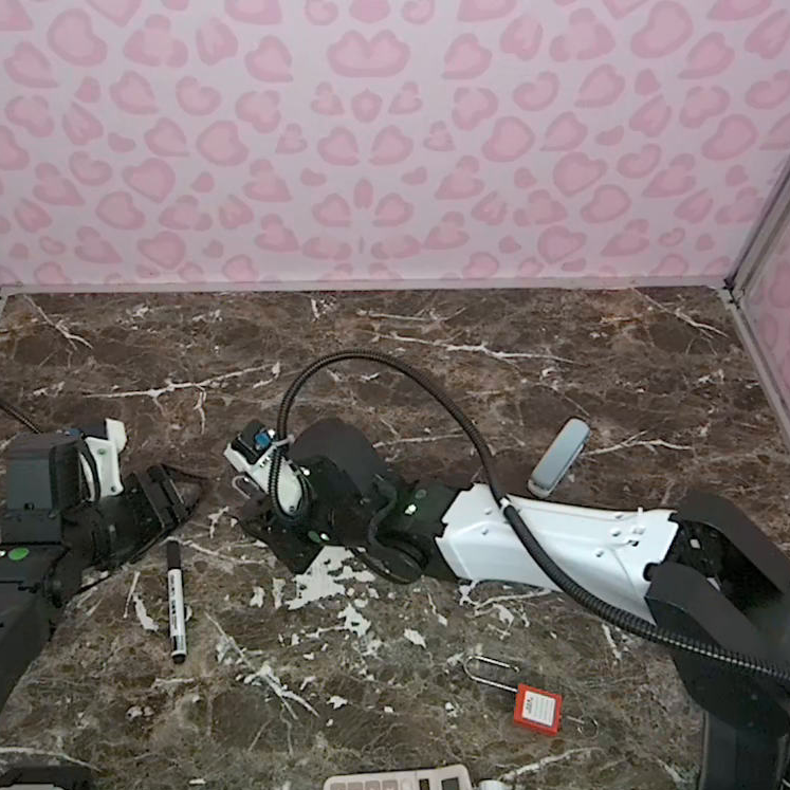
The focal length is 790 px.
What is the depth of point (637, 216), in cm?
117.5
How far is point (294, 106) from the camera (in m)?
1.039
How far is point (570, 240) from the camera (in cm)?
120.9
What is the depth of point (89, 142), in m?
1.070
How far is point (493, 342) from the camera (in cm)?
115.7
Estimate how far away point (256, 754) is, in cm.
80.9
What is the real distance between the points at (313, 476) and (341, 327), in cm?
52.2
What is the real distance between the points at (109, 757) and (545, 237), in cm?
90.5
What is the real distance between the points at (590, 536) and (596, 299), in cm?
73.6
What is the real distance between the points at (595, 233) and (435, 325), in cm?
28.6
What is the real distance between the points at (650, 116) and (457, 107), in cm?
25.9
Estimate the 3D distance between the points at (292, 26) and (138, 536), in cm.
62.6
